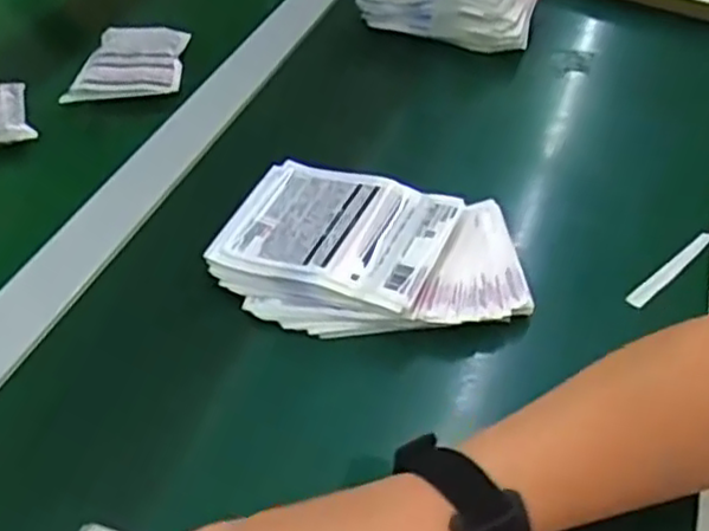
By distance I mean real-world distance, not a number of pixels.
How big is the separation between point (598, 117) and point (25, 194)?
1.907 ft

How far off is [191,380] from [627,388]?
0.341m

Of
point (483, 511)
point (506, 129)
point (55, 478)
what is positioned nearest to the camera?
point (483, 511)

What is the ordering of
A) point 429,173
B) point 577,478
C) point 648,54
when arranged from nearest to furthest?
point 577,478
point 648,54
point 429,173

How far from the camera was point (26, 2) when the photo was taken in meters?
1.569

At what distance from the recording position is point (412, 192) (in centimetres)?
54.5

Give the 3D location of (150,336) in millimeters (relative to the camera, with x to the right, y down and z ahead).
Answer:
(-152, 53, 591)

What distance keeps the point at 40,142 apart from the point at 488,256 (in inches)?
15.61

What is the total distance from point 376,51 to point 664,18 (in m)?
0.316

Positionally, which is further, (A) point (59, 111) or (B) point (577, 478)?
(A) point (59, 111)

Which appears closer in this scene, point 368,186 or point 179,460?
point 368,186

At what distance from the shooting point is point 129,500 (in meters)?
0.625

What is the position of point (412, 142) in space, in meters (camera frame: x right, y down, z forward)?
(0.071, -0.151, 0.962)

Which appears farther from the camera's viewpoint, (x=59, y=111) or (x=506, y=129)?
(x=506, y=129)

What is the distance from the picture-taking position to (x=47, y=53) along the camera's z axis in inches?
66.05

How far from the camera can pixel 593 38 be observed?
795 mm

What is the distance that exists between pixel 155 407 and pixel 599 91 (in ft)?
1.767

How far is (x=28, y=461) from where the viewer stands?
61.2 centimetres

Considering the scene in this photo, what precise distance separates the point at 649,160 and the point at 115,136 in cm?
58.7

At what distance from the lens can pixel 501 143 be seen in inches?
36.14

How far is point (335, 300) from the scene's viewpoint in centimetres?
50.0

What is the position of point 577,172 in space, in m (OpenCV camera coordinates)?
(0.265, -0.111, 0.931)

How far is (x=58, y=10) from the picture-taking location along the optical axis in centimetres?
156.6
